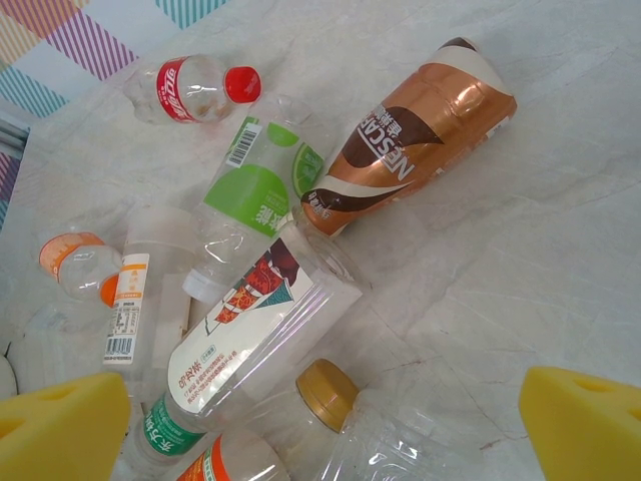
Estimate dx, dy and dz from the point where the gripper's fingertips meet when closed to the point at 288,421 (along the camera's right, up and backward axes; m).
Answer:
(-0.019, -0.085, -0.169)

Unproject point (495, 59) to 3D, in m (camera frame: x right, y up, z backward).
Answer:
(0.122, 0.124, -0.266)

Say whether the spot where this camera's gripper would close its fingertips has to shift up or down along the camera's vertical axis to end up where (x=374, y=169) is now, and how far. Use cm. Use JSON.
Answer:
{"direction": "up", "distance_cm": 7.7}

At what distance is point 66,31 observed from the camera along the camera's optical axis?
520 mm

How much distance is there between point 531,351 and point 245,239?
0.185 metres

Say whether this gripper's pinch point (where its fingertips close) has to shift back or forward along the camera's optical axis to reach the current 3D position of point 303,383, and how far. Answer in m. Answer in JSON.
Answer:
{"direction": "forward", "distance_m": 0.126}

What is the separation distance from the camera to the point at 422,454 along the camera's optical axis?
215 mm

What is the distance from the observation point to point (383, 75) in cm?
31.2

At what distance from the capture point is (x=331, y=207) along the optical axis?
0.253 m

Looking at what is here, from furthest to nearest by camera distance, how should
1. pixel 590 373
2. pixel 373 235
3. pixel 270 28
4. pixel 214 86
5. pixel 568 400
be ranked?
pixel 270 28
pixel 214 86
pixel 373 235
pixel 590 373
pixel 568 400

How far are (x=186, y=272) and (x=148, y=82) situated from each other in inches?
7.72

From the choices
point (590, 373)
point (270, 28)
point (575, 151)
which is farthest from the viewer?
point (270, 28)

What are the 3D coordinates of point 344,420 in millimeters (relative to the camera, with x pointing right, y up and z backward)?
(15, -94, -207)

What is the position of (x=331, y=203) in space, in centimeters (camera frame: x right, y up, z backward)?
(1.0, 2.4, -25.2)

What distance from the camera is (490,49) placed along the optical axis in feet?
0.887

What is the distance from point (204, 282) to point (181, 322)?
0.165ft

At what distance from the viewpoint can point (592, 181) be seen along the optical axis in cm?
21.4

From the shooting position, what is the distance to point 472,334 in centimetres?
22.1

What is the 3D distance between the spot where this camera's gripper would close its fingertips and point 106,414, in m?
0.048

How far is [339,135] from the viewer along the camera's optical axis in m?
0.317

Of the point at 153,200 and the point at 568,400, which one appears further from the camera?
the point at 153,200

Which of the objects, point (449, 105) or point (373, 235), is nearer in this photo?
point (449, 105)

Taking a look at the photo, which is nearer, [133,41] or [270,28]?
[270,28]

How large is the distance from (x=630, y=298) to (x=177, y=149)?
1.323 feet

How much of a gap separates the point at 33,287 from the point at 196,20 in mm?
400

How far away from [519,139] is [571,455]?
0.689ft

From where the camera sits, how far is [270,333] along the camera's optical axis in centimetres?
21.4
